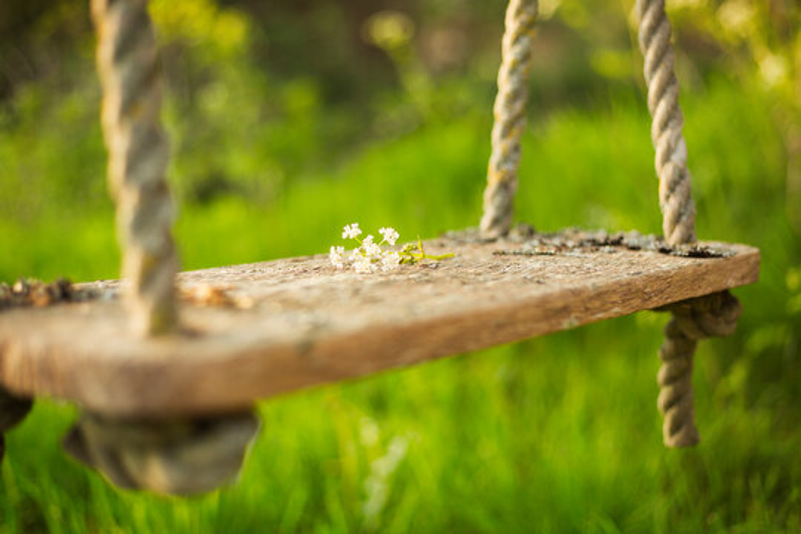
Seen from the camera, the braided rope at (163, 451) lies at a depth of 51.9 centimetres.
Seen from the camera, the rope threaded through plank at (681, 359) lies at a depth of 83.0 centimetres.
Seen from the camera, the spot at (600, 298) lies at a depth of 63.6 centimetres.
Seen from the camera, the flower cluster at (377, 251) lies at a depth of 71.2 centimetres.
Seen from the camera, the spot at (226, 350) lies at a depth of 50.1 centimetres.
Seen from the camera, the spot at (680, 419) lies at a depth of 83.2 centimetres.
